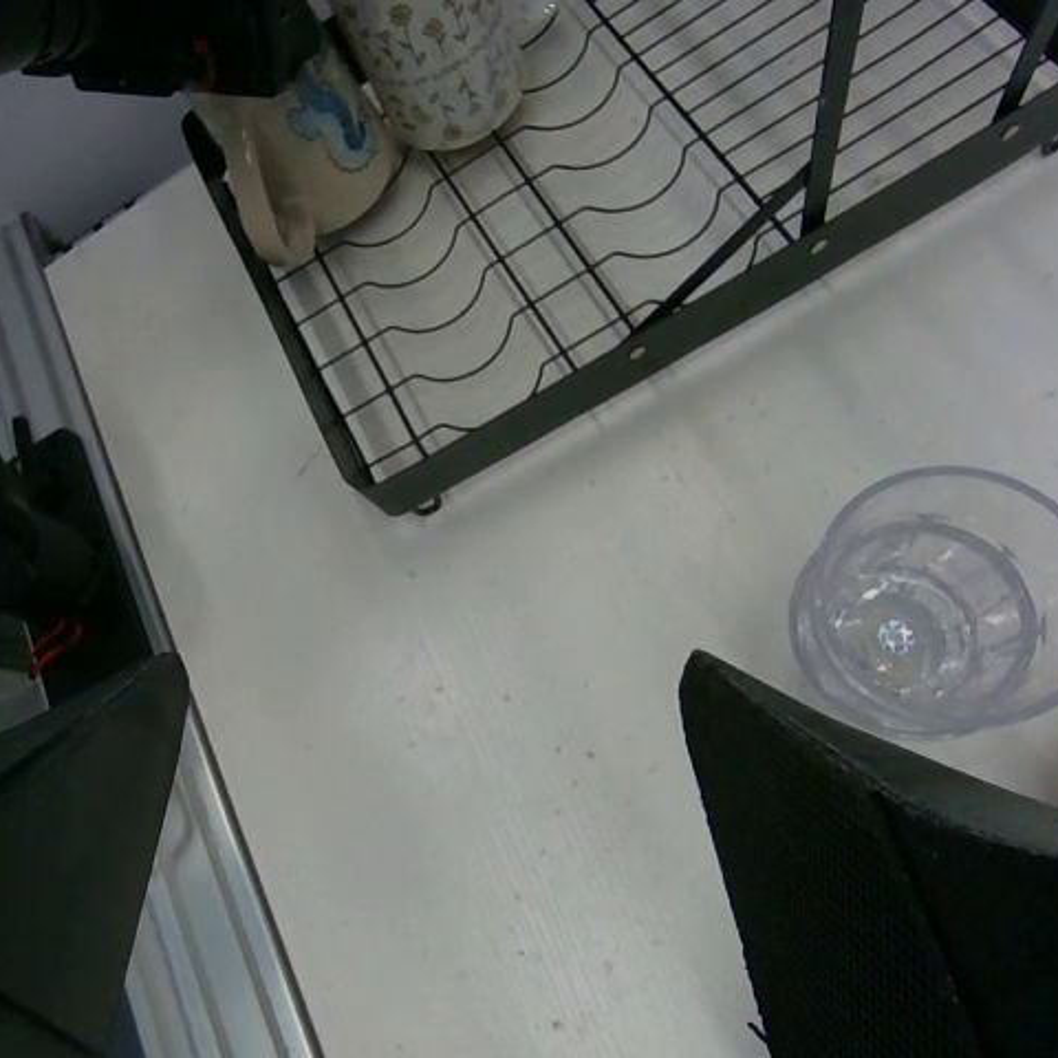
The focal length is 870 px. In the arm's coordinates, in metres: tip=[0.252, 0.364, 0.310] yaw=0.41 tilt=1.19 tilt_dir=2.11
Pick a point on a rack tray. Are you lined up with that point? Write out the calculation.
Rack tray: pixel (699, 155)
Where the gripper would land if lowered straight down: (619, 750)
Error right in the image ≈ 0.064 m
Error up in the image ≈ 0.316 m
Image right, in the arm's axes = (cos(yaw), sin(yaw)) = (cos(0.41), sin(0.41)) = (0.917, 0.399)
Image up, in the arm's axes = (-sin(yaw), cos(yaw)) = (-0.399, 0.917)
Move = error right * image right + error up * image up = 0.064 * (0.917, 0.399) + 0.316 * (-0.399, 0.917) = (-0.067, 0.315) m
Target = tip + move = (0.252, 0.364) + (-0.067, 0.315) = (0.185, 0.679) m
Length of the move = sqrt((-0.067)^2 + 0.315^2) = 0.322 m
Lined up (within 0.02 m)? 0.322 >= 0.02, so no
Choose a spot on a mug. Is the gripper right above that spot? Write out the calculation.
Mug: pixel (314, 155)
Where the gripper would land if lowered straight down: (619, 750)
Error right in the image ≈ -0.133 m
Error up in the image ≈ 0.306 m
Image right, in the arm's axes = (cos(yaw), sin(yaw)) = (cos(0.41), sin(0.41)) = (0.917, 0.399)
Image up, in the arm's axes = (-sin(yaw), cos(yaw)) = (-0.399, 0.917)
Move = error right * image right + error up * image up = -0.133 * (0.917, 0.399) + 0.306 * (-0.399, 0.917) = (-0.244, 0.228) m
Target = tip + move = (0.252, 0.364) + (-0.244, 0.228) = (0.008, 0.592) m
Length of the move = sqrt((-0.244)^2 + 0.228^2) = 0.334 m
Lined up (within 0.02 m)? 0.334 >= 0.02, so no
